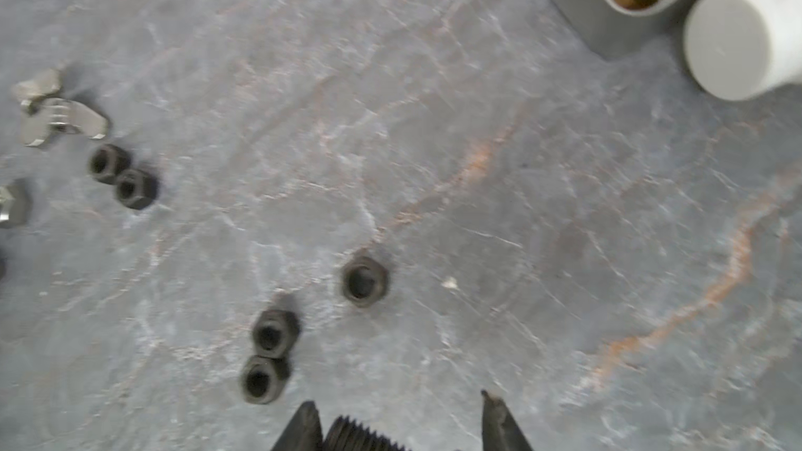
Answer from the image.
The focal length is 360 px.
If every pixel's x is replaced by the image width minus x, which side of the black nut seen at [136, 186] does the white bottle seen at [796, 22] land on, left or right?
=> left
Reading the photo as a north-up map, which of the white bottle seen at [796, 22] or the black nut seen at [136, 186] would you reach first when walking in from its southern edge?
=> the black nut
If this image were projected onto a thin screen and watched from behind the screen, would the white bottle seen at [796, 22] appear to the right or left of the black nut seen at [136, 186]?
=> left
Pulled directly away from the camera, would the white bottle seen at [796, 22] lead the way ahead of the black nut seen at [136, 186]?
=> no
